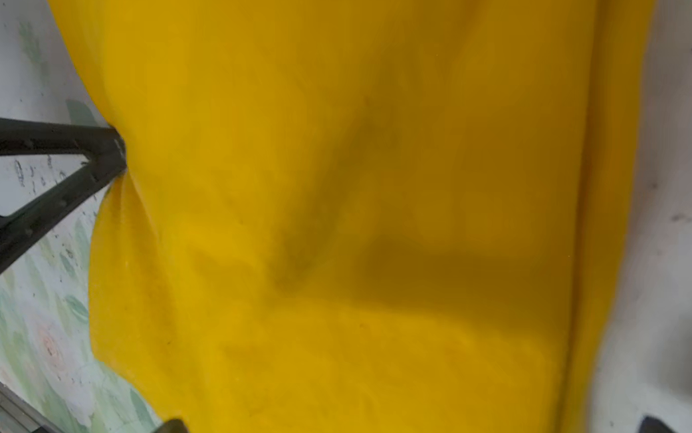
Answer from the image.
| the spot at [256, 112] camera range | 0.106 m |
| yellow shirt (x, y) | [338, 112] |
